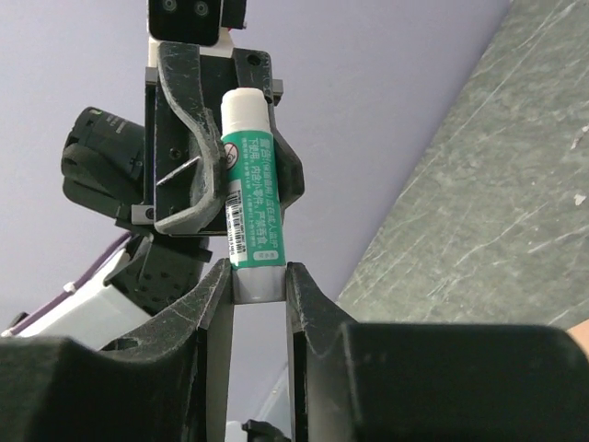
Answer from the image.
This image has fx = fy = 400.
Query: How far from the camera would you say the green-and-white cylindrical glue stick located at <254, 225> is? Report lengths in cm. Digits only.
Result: 13.2
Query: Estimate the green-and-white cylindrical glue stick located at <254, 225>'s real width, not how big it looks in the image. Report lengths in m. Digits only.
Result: 0.017
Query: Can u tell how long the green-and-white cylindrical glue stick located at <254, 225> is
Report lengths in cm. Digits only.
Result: 7.7
